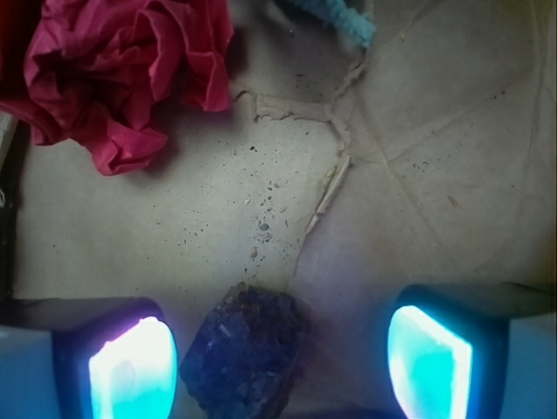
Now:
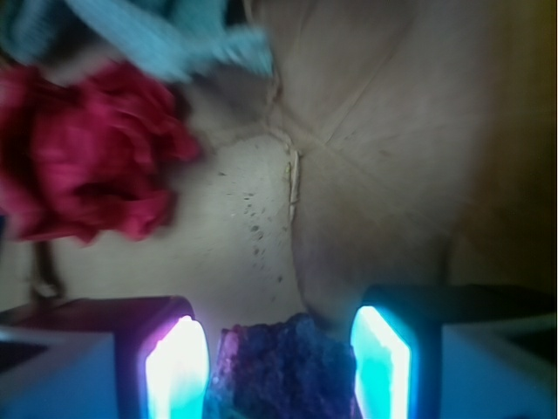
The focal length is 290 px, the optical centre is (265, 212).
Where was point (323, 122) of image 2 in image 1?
[396, 136]
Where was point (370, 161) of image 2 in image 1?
[431, 203]
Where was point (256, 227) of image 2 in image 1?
[267, 226]
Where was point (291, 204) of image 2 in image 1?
[316, 214]
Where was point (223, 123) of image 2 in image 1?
[280, 91]
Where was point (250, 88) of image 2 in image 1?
[327, 64]
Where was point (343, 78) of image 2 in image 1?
[438, 95]
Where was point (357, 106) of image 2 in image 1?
[442, 133]
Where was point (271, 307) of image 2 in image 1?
hidden
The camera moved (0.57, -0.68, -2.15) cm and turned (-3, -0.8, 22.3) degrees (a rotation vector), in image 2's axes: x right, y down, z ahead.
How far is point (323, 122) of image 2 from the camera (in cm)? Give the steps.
Match in image 1: (396, 136)
Lens distortion: small
With the camera's turn undone = (396, 136) rotated by (3, 0.8, -22.3) degrees = (361, 73)
Shift in y = 73 - 122 = -49 px
Pixels from centre = 73 - 212 = -139 px
Depth = (focal length × move down - pixels from centre × move ahead) / shift = (290 × (-0.68) - (-139) × (-2.15)) / (-49) = (-197.2 - 298.85) / (-49) = -496.05 / (-49) = 10.1 cm
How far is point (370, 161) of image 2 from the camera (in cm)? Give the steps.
Match in image 1: (431, 203)
Lens distortion: small
With the camera's turn undone = (431, 203) rotated by (3, 0.8, -22.3) degrees = (419, 124)
Shift in x = 419 - 370 = 49 px
Pixels from centre = 419 - 265 = 154 px
Depth = (focal length × move right - pixels from centre × move ahead) / shift = (290 × 0.57 - 154 × (-2.15)) / 49 = (165.3 - (-331.1)) / 49 = 496.4 / 49 = 10.1 cm
